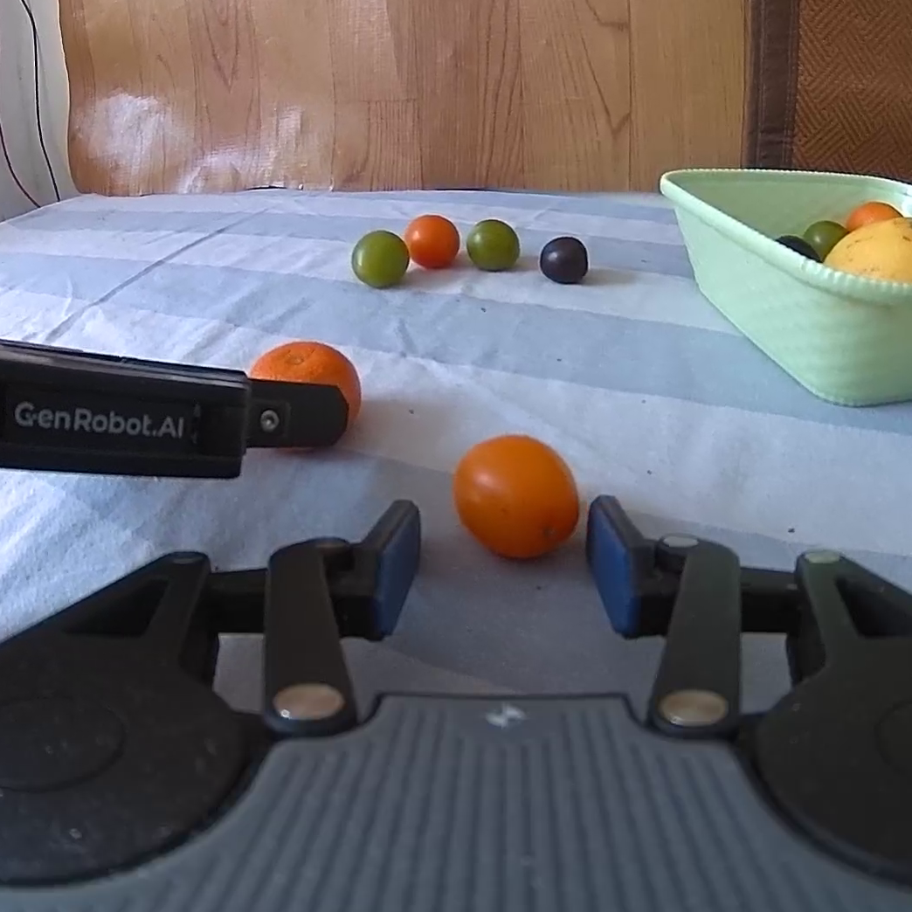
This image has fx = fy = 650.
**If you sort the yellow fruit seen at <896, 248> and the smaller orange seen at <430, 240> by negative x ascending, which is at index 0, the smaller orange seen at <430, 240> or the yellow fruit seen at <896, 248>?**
The yellow fruit.

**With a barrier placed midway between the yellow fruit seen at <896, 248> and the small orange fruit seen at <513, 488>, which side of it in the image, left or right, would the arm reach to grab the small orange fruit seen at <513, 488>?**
Left.

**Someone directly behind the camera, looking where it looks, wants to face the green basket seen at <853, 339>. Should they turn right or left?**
Right.

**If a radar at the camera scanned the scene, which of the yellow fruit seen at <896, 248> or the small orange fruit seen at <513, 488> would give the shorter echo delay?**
The small orange fruit.

